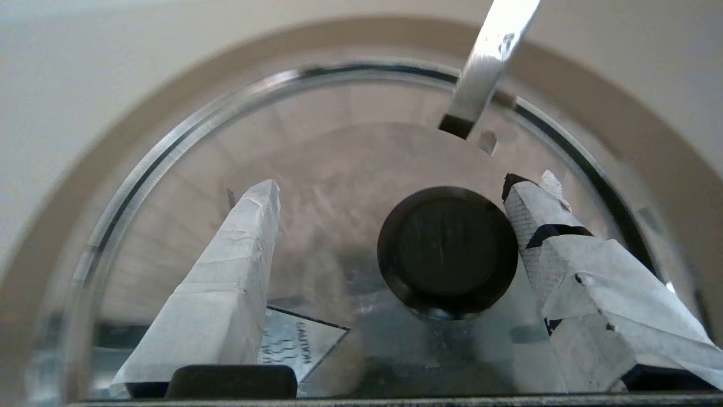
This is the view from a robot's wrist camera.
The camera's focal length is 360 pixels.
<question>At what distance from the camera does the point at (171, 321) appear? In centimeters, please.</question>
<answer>Approx. 7.0 cm</answer>
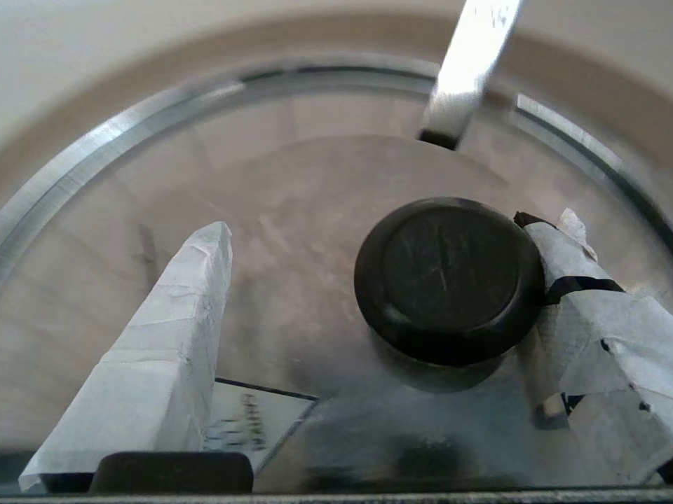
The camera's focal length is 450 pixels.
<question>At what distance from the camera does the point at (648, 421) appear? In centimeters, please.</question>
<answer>Approx. 6.8 cm</answer>
